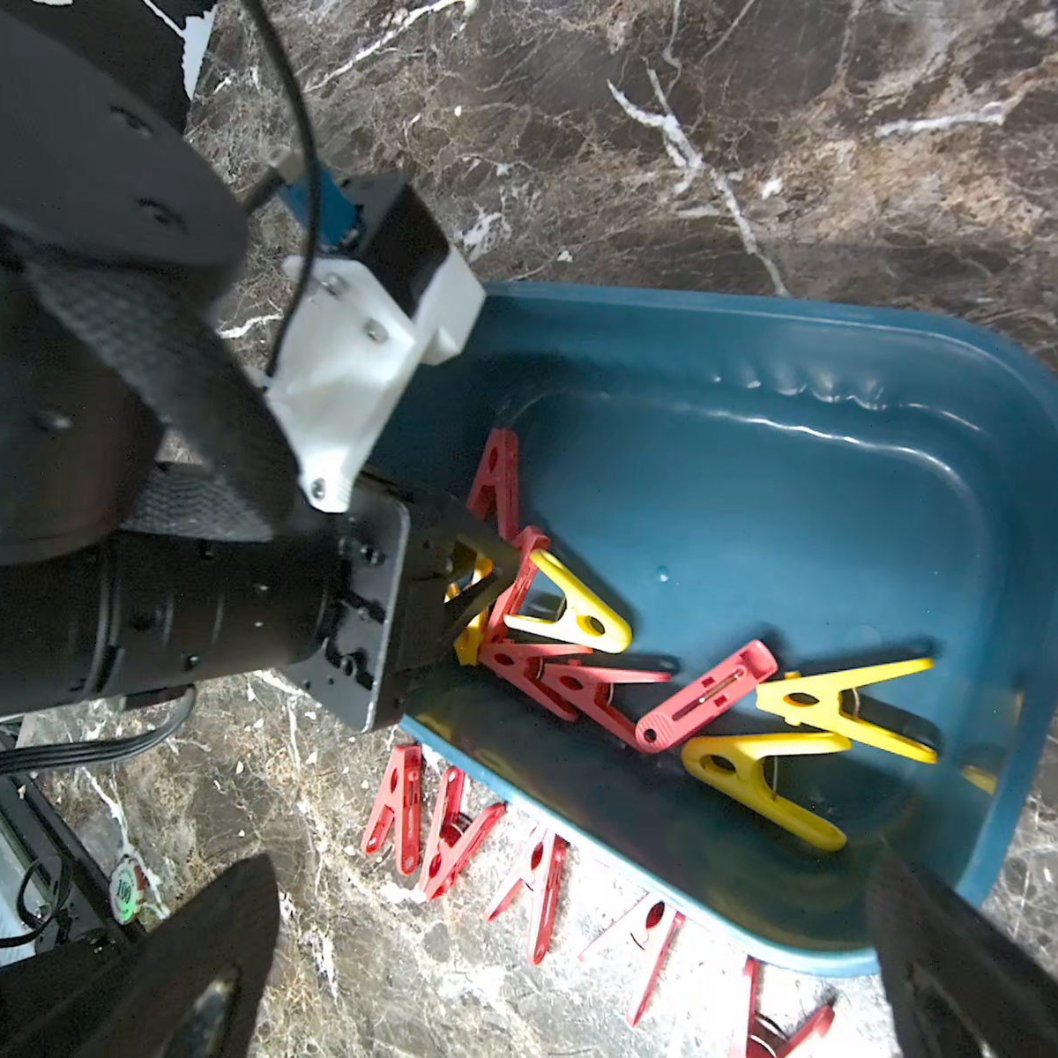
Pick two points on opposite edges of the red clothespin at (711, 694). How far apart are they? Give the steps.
True span ≈ 5.7 cm
Edge pixels: (641, 744), (770, 653)
Apparent span = √((770 − 641)² + (744 − 653)²) = 158 px
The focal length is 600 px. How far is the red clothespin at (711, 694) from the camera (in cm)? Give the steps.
Distance from the camera = focal length × true span ÷ apparent span = 600 × 5.7 ÷ 158 = 21.6 cm
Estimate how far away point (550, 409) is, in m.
0.289
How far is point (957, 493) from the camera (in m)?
0.201
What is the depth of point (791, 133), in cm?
25.1
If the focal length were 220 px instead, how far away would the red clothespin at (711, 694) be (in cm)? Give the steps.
Distance from the camera = focal length × true span ÷ apparent span = 220 × 5.7 ÷ 158 = 7.9 cm
